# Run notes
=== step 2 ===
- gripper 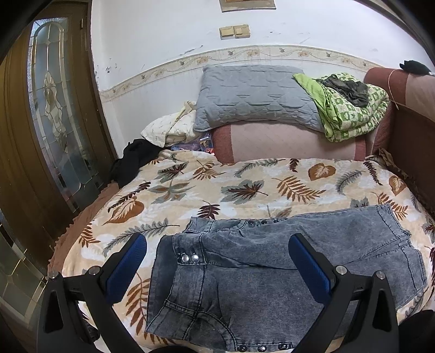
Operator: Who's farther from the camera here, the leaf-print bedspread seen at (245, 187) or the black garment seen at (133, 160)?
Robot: The black garment.
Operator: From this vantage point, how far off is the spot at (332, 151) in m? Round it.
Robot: 0.63 m.
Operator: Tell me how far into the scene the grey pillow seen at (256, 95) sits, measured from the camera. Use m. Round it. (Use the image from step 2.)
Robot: 0.65 m.
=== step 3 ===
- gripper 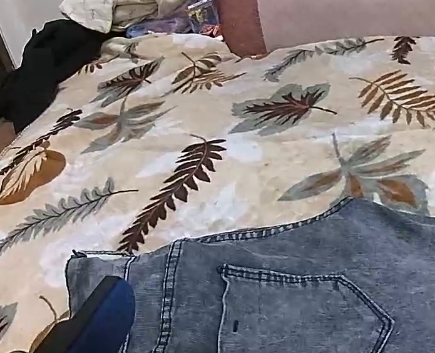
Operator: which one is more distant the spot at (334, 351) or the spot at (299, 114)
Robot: The spot at (299, 114).
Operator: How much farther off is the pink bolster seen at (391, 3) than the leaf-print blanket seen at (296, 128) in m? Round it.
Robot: 0.13 m.
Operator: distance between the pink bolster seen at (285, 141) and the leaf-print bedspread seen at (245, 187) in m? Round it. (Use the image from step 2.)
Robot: 0.32 m.
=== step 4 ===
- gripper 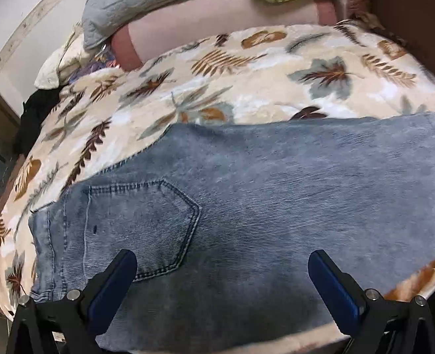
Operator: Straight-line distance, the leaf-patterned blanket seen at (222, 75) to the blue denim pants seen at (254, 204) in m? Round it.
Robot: 0.29 m.
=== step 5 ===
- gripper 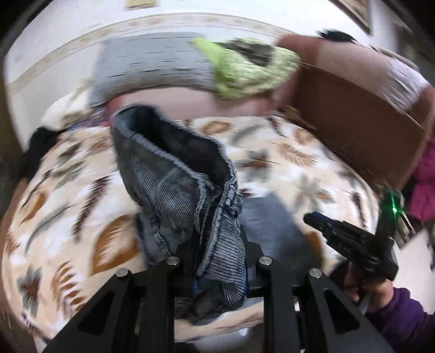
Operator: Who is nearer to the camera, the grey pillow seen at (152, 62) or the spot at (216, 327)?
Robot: The spot at (216, 327).
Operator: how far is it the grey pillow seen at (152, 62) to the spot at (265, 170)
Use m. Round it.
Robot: 0.63 m.
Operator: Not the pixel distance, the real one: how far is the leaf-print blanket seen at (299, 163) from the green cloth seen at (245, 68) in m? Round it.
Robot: 0.45 m.
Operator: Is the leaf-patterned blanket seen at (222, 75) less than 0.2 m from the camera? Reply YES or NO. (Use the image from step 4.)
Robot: NO.
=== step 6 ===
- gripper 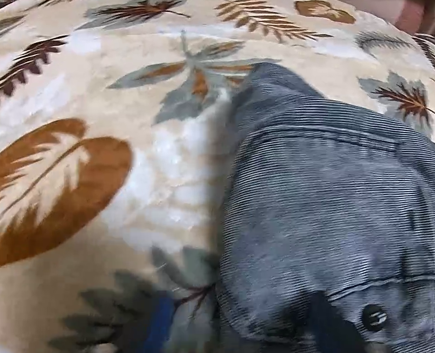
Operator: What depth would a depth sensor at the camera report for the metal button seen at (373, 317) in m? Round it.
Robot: 0.10 m.
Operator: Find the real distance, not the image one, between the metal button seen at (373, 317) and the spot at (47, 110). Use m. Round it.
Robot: 0.28 m.
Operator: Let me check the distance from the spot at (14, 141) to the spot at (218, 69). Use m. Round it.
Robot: 0.20 m.
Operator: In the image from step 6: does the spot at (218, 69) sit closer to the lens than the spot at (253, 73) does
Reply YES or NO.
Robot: NO.
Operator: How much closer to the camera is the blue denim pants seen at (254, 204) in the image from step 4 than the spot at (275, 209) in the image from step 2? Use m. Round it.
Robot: 0.28 m.
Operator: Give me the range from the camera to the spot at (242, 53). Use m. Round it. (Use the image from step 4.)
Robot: 0.41 m.
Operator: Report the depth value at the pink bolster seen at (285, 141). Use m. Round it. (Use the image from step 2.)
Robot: 0.69 m.
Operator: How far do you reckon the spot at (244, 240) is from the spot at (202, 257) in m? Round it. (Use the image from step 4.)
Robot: 0.04 m.
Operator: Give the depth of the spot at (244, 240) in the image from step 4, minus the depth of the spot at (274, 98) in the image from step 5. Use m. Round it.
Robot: -0.62 m.
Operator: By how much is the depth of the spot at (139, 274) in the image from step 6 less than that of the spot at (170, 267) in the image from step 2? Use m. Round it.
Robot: 0.17 m.
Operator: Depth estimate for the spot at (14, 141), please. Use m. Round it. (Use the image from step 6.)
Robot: 0.18 m.
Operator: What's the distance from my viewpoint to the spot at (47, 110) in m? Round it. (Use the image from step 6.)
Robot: 0.21 m.
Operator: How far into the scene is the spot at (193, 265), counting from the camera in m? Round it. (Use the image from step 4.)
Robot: 0.16 m.
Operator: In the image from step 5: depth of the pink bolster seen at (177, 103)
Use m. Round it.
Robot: 0.66 m.
